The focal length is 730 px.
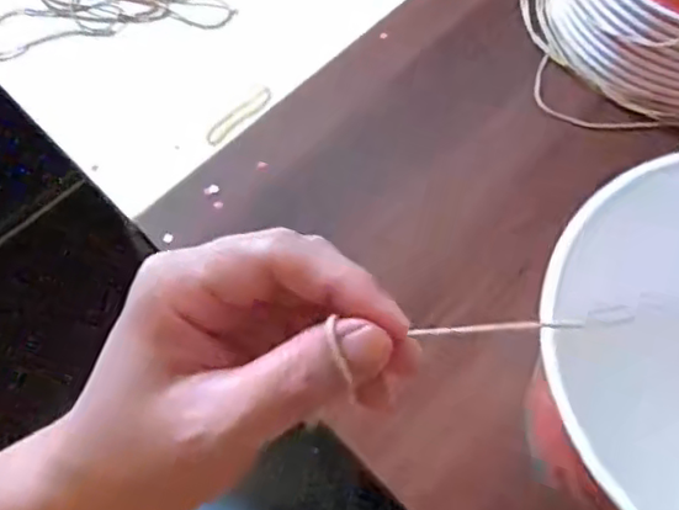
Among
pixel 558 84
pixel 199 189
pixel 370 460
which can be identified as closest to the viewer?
pixel 370 460

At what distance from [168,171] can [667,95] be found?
1.015 ft

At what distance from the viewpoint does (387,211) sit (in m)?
0.435

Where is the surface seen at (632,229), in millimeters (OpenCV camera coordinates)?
(117, -11, 301)

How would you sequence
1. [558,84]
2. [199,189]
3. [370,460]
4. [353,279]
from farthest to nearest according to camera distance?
[558,84], [199,189], [370,460], [353,279]

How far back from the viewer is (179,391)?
21.5 centimetres

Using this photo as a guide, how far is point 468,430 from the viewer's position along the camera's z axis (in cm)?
39.7

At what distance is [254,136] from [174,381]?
0.257 metres

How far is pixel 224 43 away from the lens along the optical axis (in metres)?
0.471

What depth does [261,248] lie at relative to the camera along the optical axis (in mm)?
213

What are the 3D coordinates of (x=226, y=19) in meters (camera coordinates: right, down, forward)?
(-0.079, -0.164, 0.484)

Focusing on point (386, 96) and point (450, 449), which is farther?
point (386, 96)

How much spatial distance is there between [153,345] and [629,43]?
355mm

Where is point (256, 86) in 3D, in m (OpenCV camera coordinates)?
(-0.054, -0.110, 0.461)

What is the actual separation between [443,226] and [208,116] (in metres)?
0.160

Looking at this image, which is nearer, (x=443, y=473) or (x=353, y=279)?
(x=353, y=279)

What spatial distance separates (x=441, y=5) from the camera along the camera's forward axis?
0.500m

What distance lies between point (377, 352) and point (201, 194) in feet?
0.805

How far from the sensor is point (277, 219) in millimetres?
428

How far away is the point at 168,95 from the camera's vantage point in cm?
45.5

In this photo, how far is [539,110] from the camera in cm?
46.5
